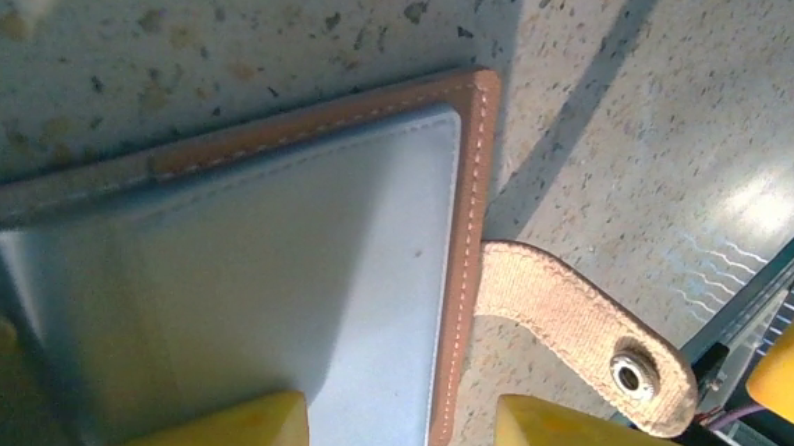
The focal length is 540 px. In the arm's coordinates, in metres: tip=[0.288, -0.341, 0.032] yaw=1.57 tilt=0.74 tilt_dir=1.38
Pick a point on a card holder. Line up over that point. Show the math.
Card holder: pixel (268, 237)
Going straight down, the gripper lands at: (357, 380)
Offset right in the picture ≈ -0.012 m
Offset up in the picture ≈ 0.039 m
Picture right, in the arm's axes = (cos(yaw), sin(yaw)) = (cos(1.57), sin(1.57)) = (0.001, 1.000)
Picture up, in the arm's axes = (-sin(yaw), cos(yaw)) = (-1.000, 0.001)
Move = offset right * picture right + offset up * picture up = -0.012 * (0.001, 1.000) + 0.039 * (-1.000, 0.001) = (-0.039, -0.012) m
Goal = tip + move = (0.288, -0.341) + (-0.039, -0.012) = (0.249, -0.353) m
Distance to move = sqrt((-0.039)^2 + (-0.012)^2) = 0.041 m
Lined up before moving (within 0.02 m)? 0.041 >= 0.02, so no
